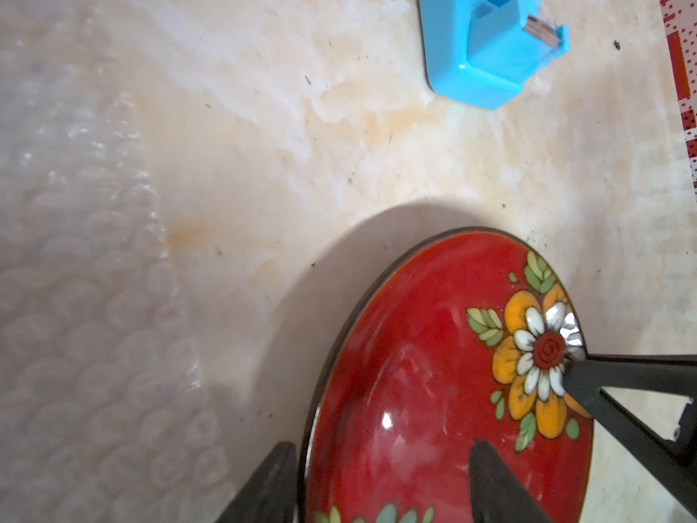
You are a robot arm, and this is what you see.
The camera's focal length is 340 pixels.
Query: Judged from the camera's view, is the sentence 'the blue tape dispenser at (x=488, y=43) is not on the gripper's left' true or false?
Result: True.
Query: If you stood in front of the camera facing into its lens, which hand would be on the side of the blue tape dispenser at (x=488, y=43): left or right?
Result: Left.
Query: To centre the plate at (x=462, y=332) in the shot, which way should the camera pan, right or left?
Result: Right.
